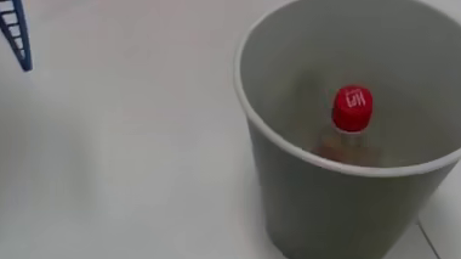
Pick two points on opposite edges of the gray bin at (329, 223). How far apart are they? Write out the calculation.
Physical size ≈ 19.6 cm
Opposite edges: (248, 34), (433, 191)
Size in the image = √((433 − 248)² + (191 − 34)²) = 243 px
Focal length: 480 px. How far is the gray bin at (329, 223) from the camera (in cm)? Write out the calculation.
Distance from the camera = focal length × physical size ÷ size in the image = 480 × 19.6 ÷ 243 = 38.7 cm
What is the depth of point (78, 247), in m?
0.54
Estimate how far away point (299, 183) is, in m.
0.37
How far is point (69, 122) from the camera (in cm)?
64.8
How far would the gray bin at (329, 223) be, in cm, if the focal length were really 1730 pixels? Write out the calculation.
Distance from the camera = focal length × physical size ÷ size in the image = 1730 × 19.6 ÷ 243 = 139.5 cm
